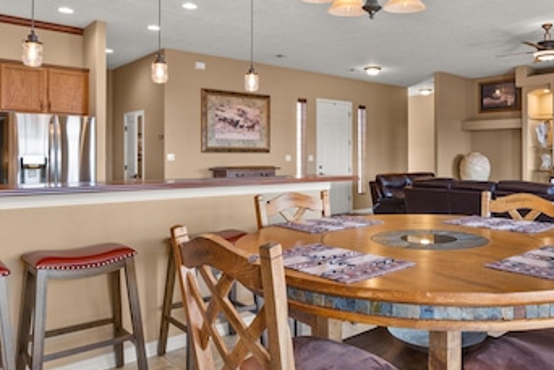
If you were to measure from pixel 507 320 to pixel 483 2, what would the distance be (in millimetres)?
4310

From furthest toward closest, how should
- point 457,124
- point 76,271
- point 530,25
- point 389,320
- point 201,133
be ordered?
1. point 457,124
2. point 201,133
3. point 530,25
4. point 76,271
5. point 389,320

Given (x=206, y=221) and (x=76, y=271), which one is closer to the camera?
(x=76, y=271)

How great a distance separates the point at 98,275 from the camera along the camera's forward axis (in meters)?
2.65

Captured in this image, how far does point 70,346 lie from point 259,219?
4.02 ft

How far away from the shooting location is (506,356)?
1334mm

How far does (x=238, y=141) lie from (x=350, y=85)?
273cm

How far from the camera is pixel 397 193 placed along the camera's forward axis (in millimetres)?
6396

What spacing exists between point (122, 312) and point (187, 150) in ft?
15.1

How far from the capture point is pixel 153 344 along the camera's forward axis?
300cm

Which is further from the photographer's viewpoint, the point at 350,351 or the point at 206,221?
the point at 206,221

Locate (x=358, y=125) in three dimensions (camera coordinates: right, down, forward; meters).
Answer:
(1.69, -1.20, 9.35)

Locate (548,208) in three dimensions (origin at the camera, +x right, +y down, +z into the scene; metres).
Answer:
(1.40, 0.12, 2.24)

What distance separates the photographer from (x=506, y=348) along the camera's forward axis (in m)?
1.37

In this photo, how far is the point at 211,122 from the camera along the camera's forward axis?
24.6 ft

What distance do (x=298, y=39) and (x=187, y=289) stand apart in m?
5.41

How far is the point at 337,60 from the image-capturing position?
7.54 metres

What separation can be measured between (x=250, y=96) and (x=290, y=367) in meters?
7.02

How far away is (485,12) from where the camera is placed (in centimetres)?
480

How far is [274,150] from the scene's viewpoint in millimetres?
8168

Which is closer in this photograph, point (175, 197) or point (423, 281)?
point (423, 281)

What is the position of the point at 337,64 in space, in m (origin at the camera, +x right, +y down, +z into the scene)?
(1.05, -2.04, 7.80)

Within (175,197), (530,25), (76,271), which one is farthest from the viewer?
(530,25)
